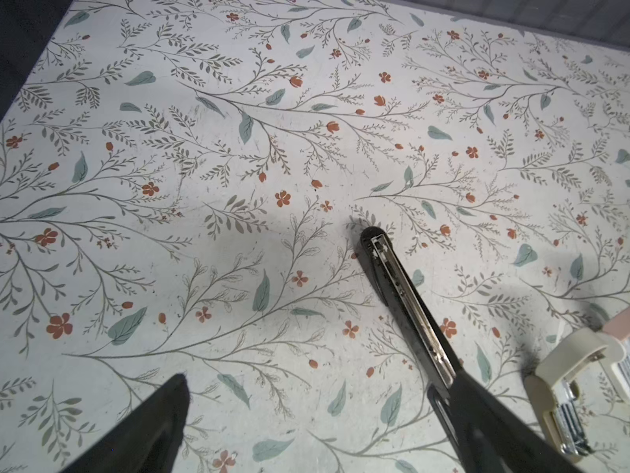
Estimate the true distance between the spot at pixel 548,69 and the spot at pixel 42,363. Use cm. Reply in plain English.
Straight-line distance, the spot at pixel 548,69 to the spot at pixel 42,363: 66.5 centimetres.
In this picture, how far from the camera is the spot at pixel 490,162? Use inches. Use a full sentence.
From the viewpoint of this photo, the spot at pixel 490,162 is 12.5 inches away.
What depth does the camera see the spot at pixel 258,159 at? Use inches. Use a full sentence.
In this image, the depth of the spot at pixel 258,159 is roughly 11.2 inches.
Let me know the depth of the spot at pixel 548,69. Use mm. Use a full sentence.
Looking through the camera, the spot at pixel 548,69 is about 386 millimetres away.
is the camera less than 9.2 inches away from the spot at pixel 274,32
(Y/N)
N
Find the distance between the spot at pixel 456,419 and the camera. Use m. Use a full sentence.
The spot at pixel 456,419 lies at roughly 0.089 metres from the camera.
